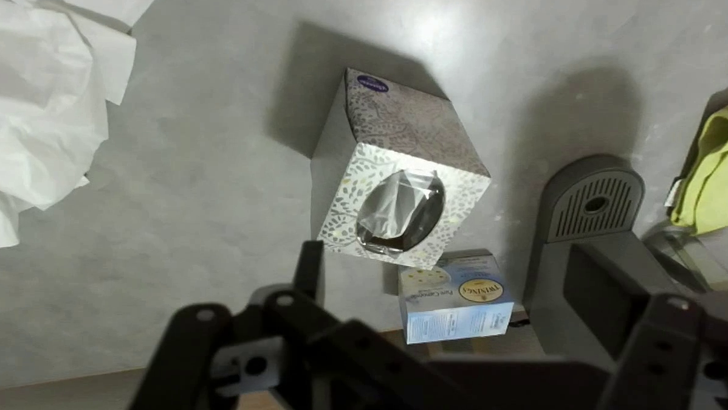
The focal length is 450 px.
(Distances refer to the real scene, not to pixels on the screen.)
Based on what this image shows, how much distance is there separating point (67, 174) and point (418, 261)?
1.055ft

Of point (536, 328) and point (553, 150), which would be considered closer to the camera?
point (553, 150)

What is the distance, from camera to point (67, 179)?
403 mm

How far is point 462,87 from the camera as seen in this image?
16.97 inches

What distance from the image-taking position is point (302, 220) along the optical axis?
533mm

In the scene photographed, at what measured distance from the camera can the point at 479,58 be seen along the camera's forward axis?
413mm

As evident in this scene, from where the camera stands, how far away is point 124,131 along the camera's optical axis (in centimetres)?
43.7

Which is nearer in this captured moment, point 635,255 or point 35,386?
point 635,255

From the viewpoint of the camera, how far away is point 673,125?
18.93 inches

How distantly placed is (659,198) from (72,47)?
0.629 m

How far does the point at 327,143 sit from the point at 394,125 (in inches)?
3.20

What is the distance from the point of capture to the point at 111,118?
428 millimetres

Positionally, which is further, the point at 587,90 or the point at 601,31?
the point at 587,90

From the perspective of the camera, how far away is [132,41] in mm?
368

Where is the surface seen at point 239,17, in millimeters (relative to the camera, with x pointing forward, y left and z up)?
(374, 104, 157)

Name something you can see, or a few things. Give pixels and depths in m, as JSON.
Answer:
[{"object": "white tissue", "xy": [392, 206], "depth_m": 0.353}]

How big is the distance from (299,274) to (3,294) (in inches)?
25.19

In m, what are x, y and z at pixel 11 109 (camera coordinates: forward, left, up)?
(0.317, 0.249, 0.068)
